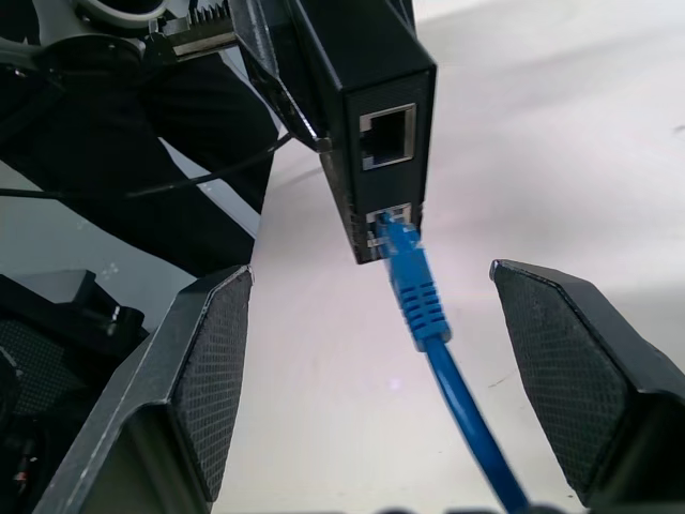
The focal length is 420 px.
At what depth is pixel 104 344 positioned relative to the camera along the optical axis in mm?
553

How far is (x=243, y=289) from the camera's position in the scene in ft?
0.33

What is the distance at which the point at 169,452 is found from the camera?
0.202ft

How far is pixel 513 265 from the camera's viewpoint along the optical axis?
9.9 centimetres

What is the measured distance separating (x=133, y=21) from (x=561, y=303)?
240mm

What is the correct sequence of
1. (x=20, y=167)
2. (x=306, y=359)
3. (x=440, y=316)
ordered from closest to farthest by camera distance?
(x=440, y=316)
(x=306, y=359)
(x=20, y=167)

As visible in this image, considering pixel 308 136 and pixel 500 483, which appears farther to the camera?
pixel 308 136

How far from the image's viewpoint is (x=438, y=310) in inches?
3.75

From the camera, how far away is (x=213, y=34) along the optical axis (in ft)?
0.45

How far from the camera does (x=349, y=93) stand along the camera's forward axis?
8.1 cm

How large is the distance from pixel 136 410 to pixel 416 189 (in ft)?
0.25

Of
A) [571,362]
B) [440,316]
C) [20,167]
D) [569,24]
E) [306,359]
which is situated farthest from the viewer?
[20,167]

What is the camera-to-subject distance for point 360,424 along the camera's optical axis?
172 mm

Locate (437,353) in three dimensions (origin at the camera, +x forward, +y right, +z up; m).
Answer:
(0.090, 0.021, -0.021)

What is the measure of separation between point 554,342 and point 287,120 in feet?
0.25

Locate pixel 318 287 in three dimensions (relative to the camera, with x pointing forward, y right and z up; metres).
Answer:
(0.218, -0.010, -0.016)

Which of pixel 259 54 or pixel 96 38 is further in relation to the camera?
pixel 96 38

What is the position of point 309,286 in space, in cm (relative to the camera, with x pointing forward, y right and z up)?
(22.0, -1.4, -1.6)

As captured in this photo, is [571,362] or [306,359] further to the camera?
[306,359]

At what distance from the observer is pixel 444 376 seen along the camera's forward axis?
0.09 meters
